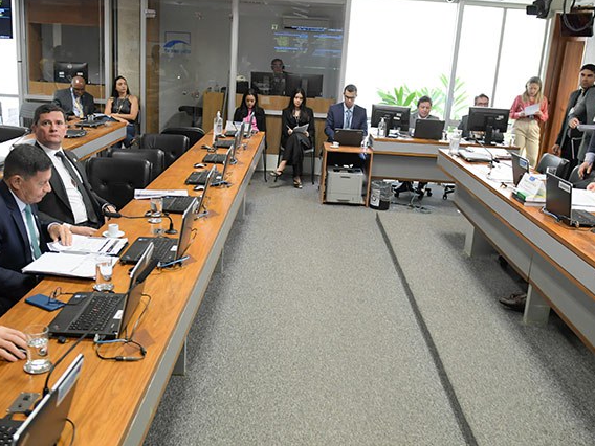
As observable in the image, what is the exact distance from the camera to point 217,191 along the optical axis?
435 centimetres

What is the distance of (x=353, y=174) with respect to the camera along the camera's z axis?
23.0 ft

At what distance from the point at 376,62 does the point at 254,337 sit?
6606 mm

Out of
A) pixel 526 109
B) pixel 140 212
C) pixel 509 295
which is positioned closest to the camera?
pixel 140 212

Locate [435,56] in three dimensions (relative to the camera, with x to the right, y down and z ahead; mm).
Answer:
(2133, -2591, 9169)

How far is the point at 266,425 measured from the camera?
9.39ft

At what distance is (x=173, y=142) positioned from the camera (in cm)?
596

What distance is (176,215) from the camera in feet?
11.6

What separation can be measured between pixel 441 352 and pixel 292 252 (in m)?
1.96

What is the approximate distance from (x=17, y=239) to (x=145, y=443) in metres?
1.09

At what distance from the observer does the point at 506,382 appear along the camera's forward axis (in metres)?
3.38

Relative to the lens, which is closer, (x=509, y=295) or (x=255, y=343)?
(x=255, y=343)

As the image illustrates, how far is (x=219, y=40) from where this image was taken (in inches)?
345

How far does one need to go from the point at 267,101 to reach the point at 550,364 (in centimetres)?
605

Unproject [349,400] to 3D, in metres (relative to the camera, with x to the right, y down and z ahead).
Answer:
(0.27, 0.93, 3.13)

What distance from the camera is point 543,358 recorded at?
3681mm

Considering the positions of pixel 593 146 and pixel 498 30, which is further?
pixel 498 30

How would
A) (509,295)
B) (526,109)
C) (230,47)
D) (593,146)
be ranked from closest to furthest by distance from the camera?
(509,295) < (593,146) < (526,109) < (230,47)

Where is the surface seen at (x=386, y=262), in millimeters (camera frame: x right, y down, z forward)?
(781, 346, 5263)

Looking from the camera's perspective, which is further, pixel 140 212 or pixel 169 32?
pixel 169 32

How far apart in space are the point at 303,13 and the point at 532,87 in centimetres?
340

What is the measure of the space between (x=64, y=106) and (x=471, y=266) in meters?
5.29

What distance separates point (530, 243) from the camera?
3915mm
